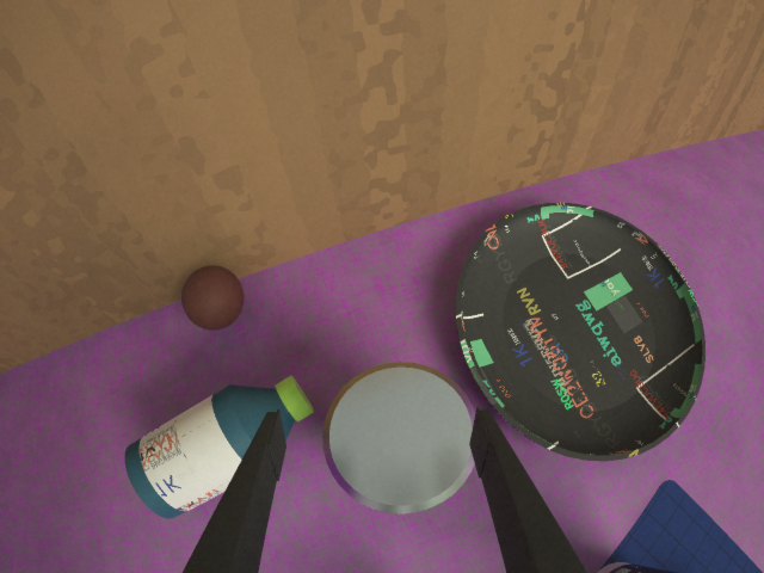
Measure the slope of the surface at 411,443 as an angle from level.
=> approx. 0°
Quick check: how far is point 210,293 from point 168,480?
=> approx. 6 in
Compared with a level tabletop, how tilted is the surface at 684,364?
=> approx. 32°
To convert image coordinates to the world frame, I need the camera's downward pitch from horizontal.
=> approx. 60°
